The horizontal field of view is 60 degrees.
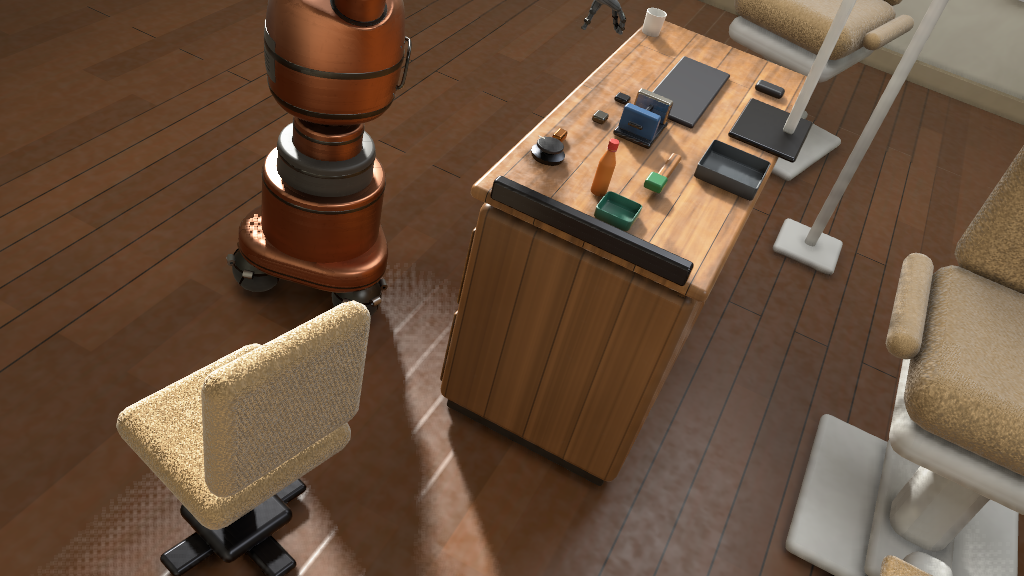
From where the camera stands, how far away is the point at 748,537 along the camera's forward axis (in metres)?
2.724

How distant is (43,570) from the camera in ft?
7.243

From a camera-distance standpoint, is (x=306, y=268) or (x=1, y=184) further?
(x=1, y=184)

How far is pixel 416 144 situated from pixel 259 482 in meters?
2.285

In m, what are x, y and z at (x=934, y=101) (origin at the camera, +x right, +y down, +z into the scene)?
(2.651, -1.170, 5.549)

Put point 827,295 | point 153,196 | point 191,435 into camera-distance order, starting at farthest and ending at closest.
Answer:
point 827,295
point 153,196
point 191,435

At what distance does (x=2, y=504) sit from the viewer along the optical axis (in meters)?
2.316

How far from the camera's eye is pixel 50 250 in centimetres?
303.7

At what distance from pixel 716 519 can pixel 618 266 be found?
38.88 inches

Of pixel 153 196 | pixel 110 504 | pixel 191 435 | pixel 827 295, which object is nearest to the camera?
pixel 191 435

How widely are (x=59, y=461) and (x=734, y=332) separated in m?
2.366

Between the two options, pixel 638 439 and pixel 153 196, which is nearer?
pixel 638 439

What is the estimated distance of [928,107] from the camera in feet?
17.914

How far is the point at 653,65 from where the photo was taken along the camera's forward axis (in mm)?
3021

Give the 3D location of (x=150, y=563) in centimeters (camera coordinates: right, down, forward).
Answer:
(-93.1, 70.9, 227.7)

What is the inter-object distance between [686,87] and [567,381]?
3.545ft

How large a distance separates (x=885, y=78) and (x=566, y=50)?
2.179 metres

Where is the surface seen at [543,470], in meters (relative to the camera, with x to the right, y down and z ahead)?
(0.098, 0.569, 2.758)

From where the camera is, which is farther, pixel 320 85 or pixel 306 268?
pixel 306 268

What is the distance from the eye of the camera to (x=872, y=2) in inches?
169.91

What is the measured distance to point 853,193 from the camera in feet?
14.648

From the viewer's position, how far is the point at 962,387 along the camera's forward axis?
224.4 cm

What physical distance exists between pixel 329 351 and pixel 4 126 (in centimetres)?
245.9
